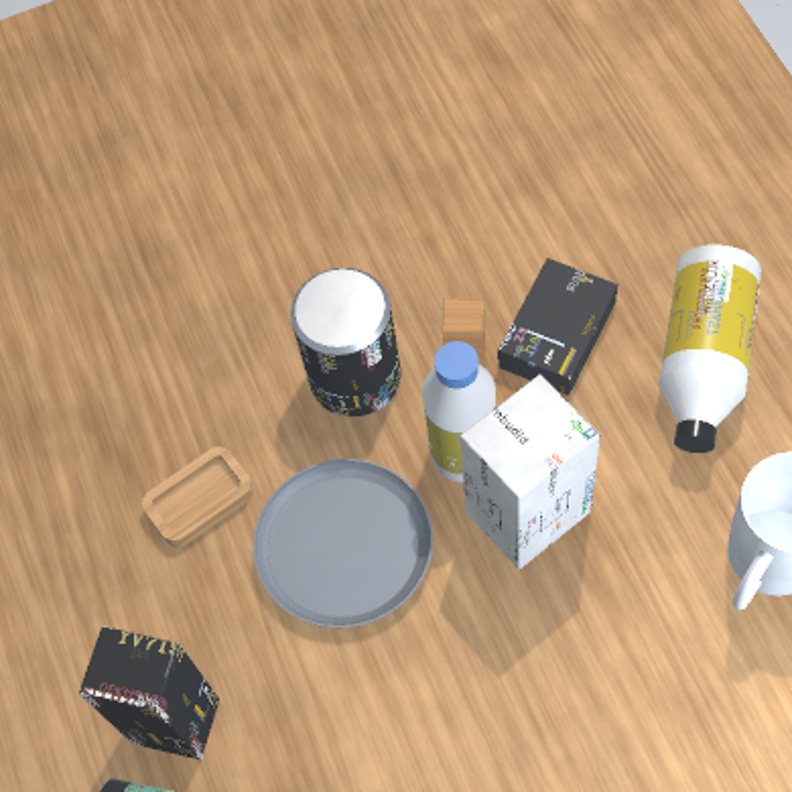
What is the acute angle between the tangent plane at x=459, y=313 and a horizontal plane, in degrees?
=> 0
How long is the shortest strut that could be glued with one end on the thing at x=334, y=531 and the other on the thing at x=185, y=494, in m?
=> 0.018
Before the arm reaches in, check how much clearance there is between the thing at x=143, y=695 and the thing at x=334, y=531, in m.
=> 0.078
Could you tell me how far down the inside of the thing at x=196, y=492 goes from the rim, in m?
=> 0.008
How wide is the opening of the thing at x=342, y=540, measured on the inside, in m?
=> 0.132
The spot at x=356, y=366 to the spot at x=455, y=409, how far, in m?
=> 0.096
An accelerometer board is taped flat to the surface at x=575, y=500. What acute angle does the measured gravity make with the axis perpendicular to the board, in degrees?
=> 90
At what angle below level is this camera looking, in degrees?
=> 62
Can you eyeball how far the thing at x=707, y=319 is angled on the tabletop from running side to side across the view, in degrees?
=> 78
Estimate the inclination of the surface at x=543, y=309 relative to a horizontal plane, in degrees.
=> 0
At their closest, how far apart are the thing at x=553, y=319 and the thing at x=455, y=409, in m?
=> 0.052
